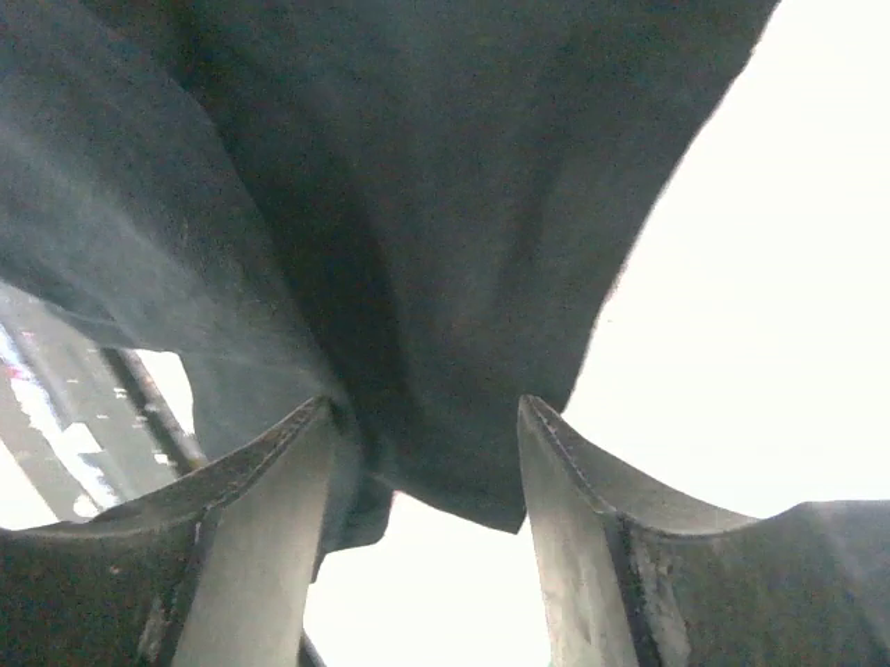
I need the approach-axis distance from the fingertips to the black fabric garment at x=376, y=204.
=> Approx. 2 inches.
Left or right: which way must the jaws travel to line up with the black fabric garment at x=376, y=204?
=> Left.
